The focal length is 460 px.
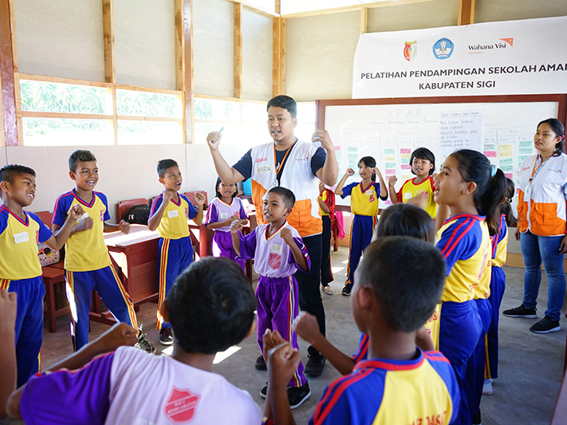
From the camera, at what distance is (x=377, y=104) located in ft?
19.3

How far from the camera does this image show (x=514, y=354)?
3.41 m

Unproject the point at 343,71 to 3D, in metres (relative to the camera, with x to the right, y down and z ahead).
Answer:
(1.04, -2.45, 7.98)

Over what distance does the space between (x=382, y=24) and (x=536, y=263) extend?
507 cm

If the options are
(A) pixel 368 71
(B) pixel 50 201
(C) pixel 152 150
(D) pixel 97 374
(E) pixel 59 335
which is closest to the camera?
(D) pixel 97 374

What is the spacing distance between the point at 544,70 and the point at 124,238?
5.83 m

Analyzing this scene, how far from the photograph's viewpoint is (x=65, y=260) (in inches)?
118

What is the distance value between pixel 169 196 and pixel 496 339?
2.50 metres

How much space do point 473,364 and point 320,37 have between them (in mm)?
7052

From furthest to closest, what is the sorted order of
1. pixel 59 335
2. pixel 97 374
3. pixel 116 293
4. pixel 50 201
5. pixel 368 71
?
pixel 368 71, pixel 50 201, pixel 59 335, pixel 116 293, pixel 97 374

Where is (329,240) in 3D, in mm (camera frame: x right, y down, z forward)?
(506, 304, 5027)

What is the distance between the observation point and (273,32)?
845 cm

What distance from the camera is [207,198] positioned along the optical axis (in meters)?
7.16

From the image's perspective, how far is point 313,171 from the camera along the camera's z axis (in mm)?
2801

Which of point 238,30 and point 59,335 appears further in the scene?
point 238,30

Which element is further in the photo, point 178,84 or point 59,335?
point 178,84

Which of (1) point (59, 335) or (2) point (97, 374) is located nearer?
(2) point (97, 374)

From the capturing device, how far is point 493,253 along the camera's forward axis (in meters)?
2.64

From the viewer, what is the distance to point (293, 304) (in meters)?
2.64

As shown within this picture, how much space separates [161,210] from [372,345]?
9.11 feet

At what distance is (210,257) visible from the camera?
3.56ft

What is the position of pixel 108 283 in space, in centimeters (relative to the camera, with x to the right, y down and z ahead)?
(-115, 47, 304)

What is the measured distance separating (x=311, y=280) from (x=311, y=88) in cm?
614
